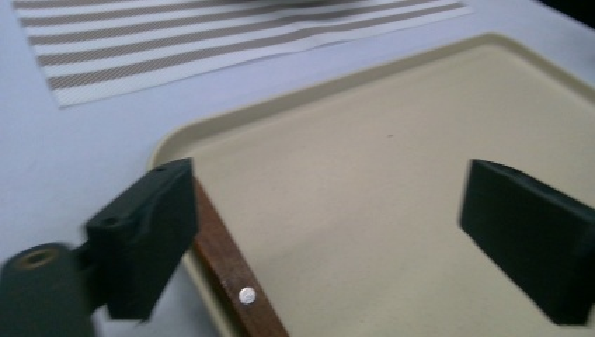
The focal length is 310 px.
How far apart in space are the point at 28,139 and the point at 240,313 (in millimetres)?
137

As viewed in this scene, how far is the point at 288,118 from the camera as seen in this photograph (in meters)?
0.190

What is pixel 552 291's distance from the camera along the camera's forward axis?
6.6cm

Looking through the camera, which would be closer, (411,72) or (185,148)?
(185,148)

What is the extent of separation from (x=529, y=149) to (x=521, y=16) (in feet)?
0.978

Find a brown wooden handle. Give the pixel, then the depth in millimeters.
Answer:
(232, 275), 118 millimeters

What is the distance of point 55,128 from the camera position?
0.515 ft

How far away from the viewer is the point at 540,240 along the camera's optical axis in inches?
2.73

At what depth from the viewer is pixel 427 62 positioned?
270 mm

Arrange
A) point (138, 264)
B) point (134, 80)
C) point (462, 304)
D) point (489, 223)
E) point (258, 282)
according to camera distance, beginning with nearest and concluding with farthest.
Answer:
1. point (138, 264)
2. point (489, 223)
3. point (258, 282)
4. point (462, 304)
5. point (134, 80)

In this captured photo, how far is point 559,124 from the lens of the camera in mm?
261

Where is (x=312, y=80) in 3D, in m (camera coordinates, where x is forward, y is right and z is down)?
(0.228, 0.011, -0.066)

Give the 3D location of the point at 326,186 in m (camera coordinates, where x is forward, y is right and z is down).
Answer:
(0.167, 0.016, 0.009)

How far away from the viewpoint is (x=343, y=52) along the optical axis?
26.2 cm

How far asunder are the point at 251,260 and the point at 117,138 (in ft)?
0.320

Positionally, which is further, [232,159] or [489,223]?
[232,159]

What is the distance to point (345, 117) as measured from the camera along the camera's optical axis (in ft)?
0.669

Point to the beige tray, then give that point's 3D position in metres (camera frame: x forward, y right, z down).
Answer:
(365, 160), at (0.185, 0.041, -0.005)

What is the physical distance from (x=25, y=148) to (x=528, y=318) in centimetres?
25.8
